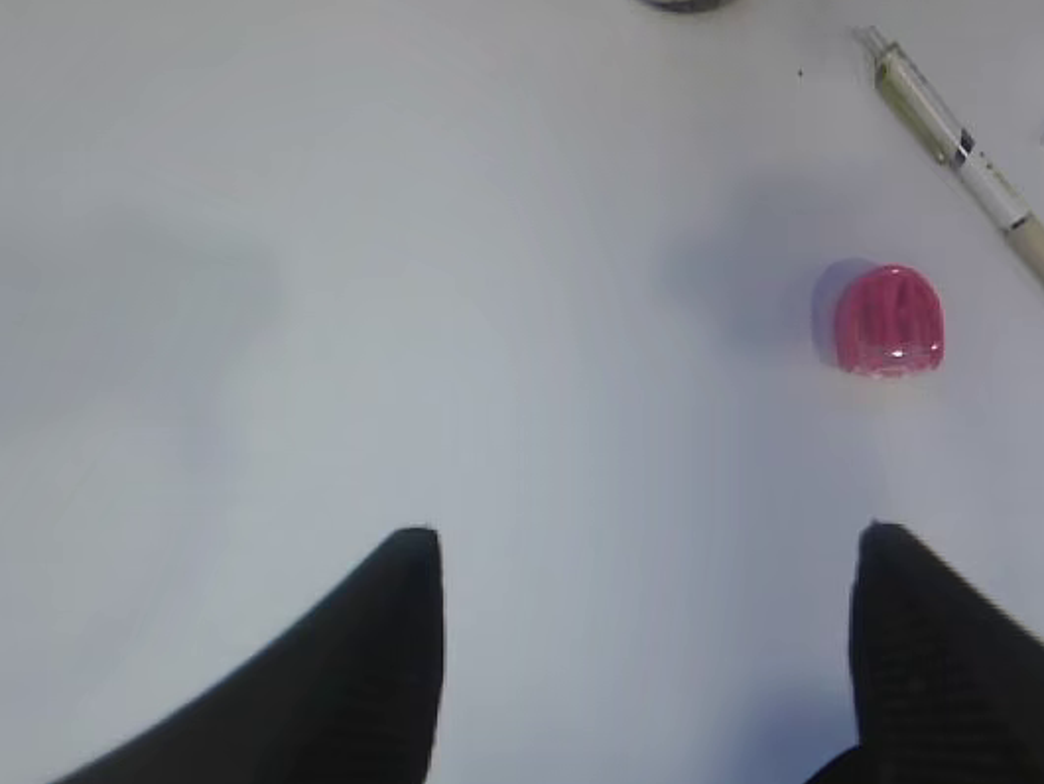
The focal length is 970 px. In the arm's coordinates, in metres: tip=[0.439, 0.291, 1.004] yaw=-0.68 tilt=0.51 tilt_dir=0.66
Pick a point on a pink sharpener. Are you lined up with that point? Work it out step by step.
Pink sharpener: pixel (891, 324)
Spot straight below the gripper: (558, 508)
Gap right in the image ≈ 0.119 m
Gap up in the image ≈ 0.068 m
Image right, in the arm's axes = (cos(yaw), sin(yaw)) = (cos(-0.68), sin(-0.68)) = (0.778, -0.629)
Image up, in the arm's axes = (-sin(yaw), cos(yaw)) = (0.629, 0.778)
Move = gap right × image right + gap up × image up = 0.119 × (0.778, -0.629) + 0.068 × (0.629, 0.778) = (0.135, -0.022) m
Target = tip + move = (0.439, 0.291) + (0.135, -0.022) = (0.574, 0.269) m
Length of the move = √(0.135² + (-0.022)²) = 0.137 m
Lined up (within 0.02 m)? 0.137 ≥ 0.02, so no
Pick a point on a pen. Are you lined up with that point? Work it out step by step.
Pen: pixel (903, 87)
Spot straight below the gripper: (558, 508)
Gap right in the image ≈ 0.129 m
Gap up in the image ≈ 0.162 m
Image right, in the arm's axes = (cos(yaw), sin(yaw)) = (cos(-0.68), sin(-0.68)) = (0.778, -0.629)
Image up, in the arm's axes = (-sin(yaw), cos(yaw)) = (0.629, 0.778)
Move = gap right × image right + gap up × image up = 0.129 × (0.778, -0.629) + 0.162 × (0.629, 0.778) = (0.202, 0.045) m
Target = tip + move = (0.439, 0.291) + (0.202, 0.045) = (0.641, 0.336) m
Length of the move = √(0.202² + 0.045²) = 0.207 m
Lined up (within 0.02 m)? 0.207 ≥ 0.02, so no
